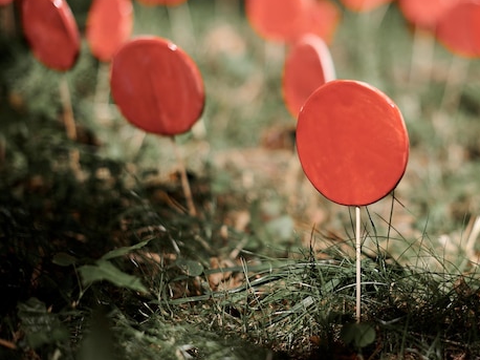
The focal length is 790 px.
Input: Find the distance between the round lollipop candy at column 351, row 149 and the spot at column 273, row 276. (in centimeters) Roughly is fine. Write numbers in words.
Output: Thirteen centimetres
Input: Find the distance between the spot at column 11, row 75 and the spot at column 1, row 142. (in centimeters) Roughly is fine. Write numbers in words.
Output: Seventeen centimetres
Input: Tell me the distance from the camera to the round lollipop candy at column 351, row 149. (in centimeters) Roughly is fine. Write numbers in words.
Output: Fifty-six centimetres
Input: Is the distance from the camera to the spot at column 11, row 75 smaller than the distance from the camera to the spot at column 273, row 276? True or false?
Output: False
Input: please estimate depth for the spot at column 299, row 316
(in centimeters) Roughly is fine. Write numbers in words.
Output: Sixty centimetres
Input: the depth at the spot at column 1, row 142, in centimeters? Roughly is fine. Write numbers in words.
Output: Seventy-eight centimetres
